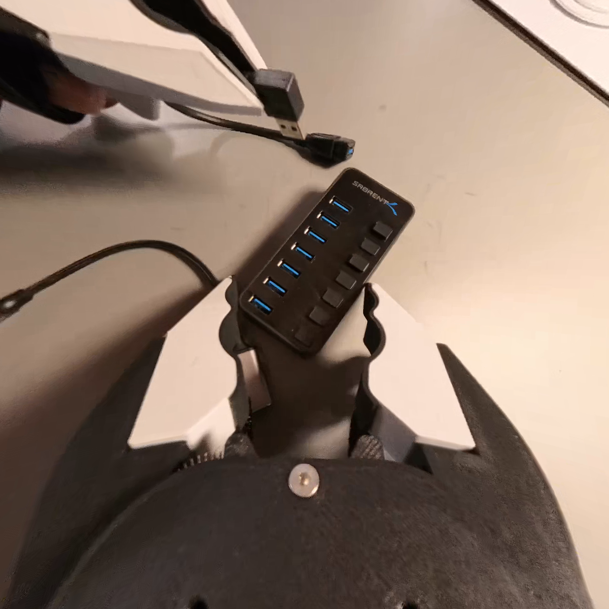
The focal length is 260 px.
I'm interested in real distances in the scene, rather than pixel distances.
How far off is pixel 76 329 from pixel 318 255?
0.142 meters

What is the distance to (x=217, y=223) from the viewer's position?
16.5 cm

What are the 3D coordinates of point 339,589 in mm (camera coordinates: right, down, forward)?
(5, 43, 38)

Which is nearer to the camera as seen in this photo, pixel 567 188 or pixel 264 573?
pixel 264 573

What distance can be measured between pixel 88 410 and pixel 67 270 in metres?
0.082

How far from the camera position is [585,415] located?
0.147 metres

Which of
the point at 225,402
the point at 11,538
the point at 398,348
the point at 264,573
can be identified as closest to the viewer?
the point at 264,573

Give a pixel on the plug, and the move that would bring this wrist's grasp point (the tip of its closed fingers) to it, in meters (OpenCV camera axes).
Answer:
(280, 95), offset (-0.008, -0.065, -0.058)

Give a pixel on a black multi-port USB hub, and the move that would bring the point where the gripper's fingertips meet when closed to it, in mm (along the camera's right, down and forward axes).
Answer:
(326, 260), offset (13, -10, -17)

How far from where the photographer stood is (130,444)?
60mm

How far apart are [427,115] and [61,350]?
290mm

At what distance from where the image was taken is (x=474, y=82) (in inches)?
8.14

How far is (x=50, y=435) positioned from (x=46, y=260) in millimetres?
99

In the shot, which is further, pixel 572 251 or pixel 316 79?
pixel 316 79

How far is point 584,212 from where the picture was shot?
7.14 inches

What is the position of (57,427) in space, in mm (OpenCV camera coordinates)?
(-127, 63, 131)

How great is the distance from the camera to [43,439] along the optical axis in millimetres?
130

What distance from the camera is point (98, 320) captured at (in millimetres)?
146

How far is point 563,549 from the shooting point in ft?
0.151
